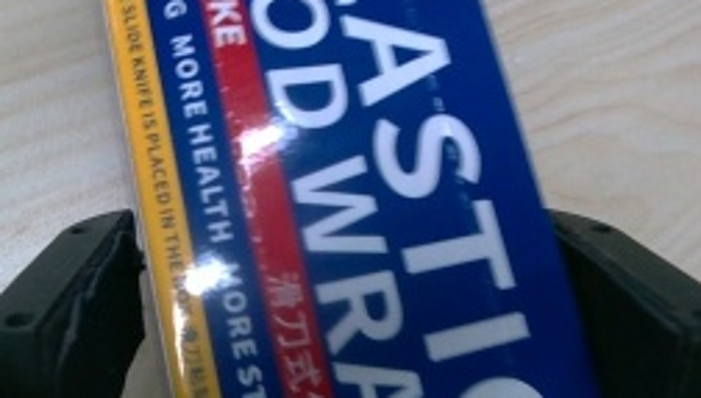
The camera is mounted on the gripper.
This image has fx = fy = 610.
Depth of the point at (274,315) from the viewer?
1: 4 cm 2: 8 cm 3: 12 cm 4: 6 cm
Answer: 2: 8 cm
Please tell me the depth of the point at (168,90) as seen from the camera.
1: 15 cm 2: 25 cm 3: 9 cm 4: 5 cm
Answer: 3: 9 cm
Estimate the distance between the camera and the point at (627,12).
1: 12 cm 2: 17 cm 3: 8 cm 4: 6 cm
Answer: 2: 17 cm
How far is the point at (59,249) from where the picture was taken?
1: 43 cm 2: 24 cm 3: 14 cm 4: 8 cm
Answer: 4: 8 cm
